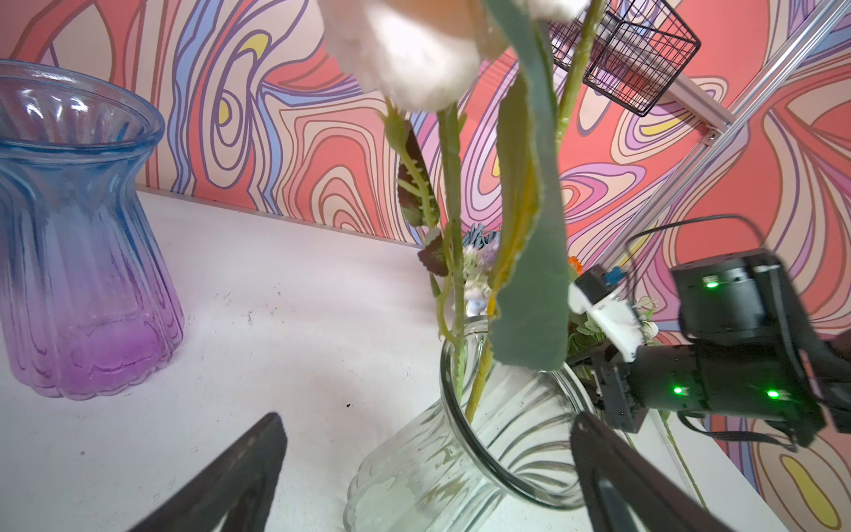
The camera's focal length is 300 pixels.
Input: If someone blew on the vase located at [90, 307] from the side facing the middle of the photo, which way would it drift in the image, right or left?
Output: left
Input: Putting the vase and the cream bloom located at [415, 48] in a lunchbox without changing their sideways order in the image, on which side does the cream bloom end up: left or right?
Output: right
Input: Someone ordered these by distance from the lens, farthest first: the vase, then the cream bloom. Is that correct or wrong?
Output: correct
Input: Is the sign of range_to(the cream bloom) minus range_to(the vase) negative or positive?
Output: negative
Input: If a horizontal line sweeps down the photo from its top edge, which would it touch first, the cream bloom or the vase?
Output: the cream bloom
